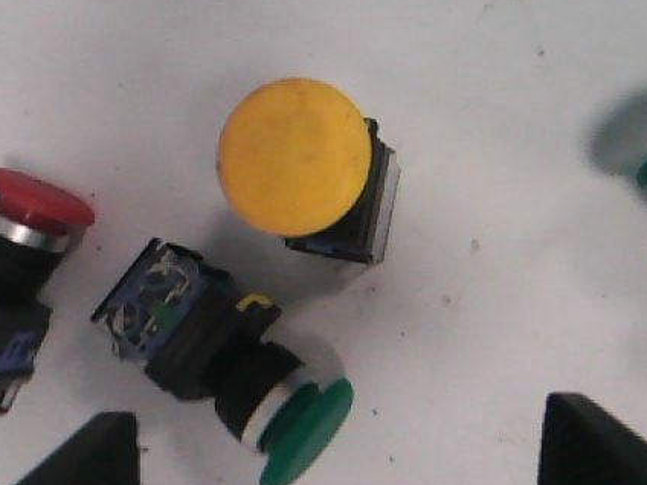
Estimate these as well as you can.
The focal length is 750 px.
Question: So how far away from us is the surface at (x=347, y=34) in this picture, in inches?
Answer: 10.1 in.

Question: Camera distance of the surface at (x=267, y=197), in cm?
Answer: It's 17.8 cm away.

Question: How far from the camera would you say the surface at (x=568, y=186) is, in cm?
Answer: About 23.6 cm.

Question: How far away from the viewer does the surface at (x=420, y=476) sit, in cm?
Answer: Its depth is about 23.4 cm.

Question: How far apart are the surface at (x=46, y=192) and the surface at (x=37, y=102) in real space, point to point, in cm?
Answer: Just about 4.8 cm.

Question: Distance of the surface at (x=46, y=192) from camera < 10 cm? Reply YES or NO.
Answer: NO

